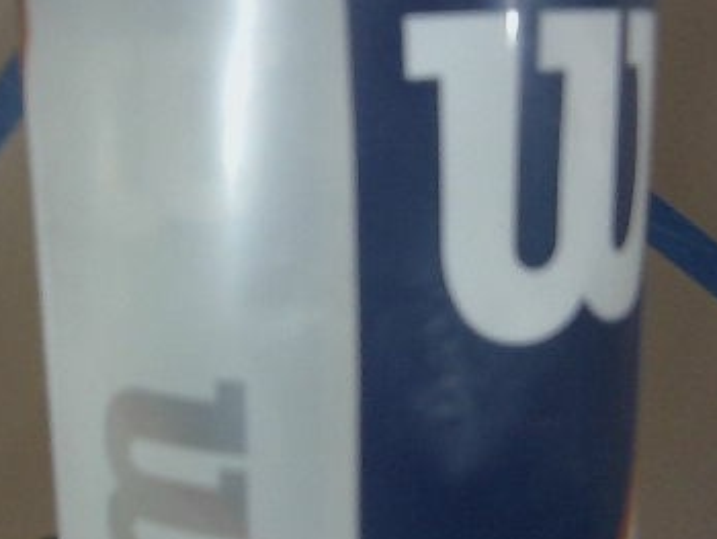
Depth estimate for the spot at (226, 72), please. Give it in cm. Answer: 9 centimetres.
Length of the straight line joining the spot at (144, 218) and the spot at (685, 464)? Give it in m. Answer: The distance is about 0.18 metres.
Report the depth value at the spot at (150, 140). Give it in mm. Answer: Estimated at 91 millimetres.
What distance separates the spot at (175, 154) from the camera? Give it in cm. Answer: I'd estimate 9 centimetres.
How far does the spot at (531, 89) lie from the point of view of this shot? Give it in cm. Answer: It's about 9 centimetres away.
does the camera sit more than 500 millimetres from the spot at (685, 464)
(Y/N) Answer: N
